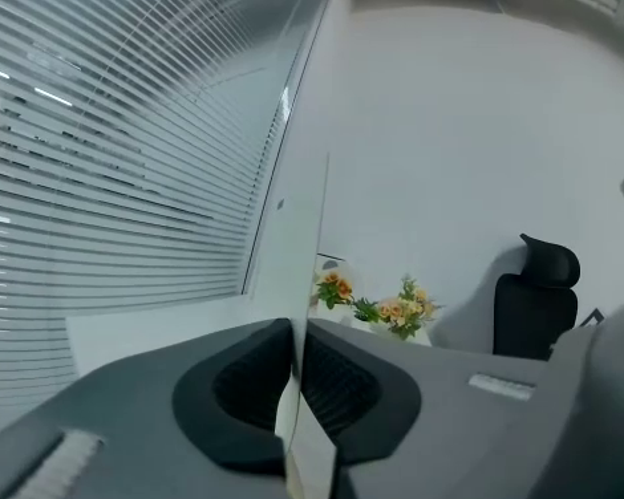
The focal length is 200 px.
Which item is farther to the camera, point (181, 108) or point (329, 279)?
point (329, 279)

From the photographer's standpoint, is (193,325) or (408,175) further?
(408,175)

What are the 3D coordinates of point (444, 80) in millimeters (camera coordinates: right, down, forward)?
(649, -760, 652)

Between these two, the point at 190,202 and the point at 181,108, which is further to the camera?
the point at 190,202

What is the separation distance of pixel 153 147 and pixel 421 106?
1012 millimetres

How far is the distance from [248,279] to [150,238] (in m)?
0.363

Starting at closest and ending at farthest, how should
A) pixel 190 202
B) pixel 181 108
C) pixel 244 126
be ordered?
pixel 181 108, pixel 190 202, pixel 244 126

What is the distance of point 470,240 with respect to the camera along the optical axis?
65.8cm

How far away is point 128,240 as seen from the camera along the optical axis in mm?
307

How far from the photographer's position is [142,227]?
33.0cm

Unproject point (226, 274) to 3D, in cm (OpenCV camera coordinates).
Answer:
(-27.0, 8.3, 60.3)

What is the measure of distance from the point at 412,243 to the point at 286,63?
2.835 ft

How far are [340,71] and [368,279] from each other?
1.080 meters

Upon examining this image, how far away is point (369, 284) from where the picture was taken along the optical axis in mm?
798

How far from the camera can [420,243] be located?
2.392ft

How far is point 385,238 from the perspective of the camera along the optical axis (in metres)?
0.778

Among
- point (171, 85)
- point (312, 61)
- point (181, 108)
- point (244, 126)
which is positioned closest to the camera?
point (171, 85)

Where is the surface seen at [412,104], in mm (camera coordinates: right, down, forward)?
(472, -638, 717)

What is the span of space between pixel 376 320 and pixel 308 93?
2.840 feet

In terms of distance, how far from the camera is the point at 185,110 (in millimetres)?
328

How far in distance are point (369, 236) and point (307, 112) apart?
56.9 centimetres

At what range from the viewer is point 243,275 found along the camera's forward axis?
657 millimetres

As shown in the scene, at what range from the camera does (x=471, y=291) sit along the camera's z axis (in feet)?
2.150
